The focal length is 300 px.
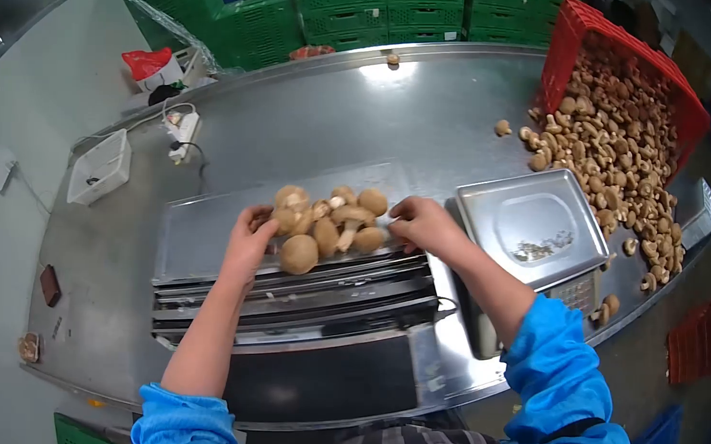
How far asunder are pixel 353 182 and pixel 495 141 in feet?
1.666

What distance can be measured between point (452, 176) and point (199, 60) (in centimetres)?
186.3

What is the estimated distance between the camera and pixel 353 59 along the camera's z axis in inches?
38.18

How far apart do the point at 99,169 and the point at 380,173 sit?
1.070 metres

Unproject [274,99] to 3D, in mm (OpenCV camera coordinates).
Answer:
(-267, -415, 911)

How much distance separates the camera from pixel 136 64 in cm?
116.8

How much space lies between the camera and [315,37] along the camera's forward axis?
1.814m

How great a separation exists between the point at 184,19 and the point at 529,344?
249.5 centimetres

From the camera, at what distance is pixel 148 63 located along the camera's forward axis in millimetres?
1214

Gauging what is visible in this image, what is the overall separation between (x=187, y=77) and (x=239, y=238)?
170.7cm

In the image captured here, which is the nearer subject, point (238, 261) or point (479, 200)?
point (238, 261)

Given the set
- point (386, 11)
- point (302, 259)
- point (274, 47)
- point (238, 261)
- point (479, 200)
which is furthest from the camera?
point (274, 47)

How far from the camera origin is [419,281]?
1.408ft

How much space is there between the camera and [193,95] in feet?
3.053

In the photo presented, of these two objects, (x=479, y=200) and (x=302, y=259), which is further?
(x=479, y=200)

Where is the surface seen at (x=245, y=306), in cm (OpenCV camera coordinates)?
(-16.5, 12.9, 41.2)

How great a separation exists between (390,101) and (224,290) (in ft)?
2.589

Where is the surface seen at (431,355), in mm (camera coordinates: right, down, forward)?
(126, 216, 433)

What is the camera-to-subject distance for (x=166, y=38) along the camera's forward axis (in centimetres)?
147.4

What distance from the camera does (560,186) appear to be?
1.799 ft

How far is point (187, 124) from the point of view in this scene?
84.2cm

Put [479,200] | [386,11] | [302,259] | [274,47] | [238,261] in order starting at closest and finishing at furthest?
[238,261], [302,259], [479,200], [386,11], [274,47]
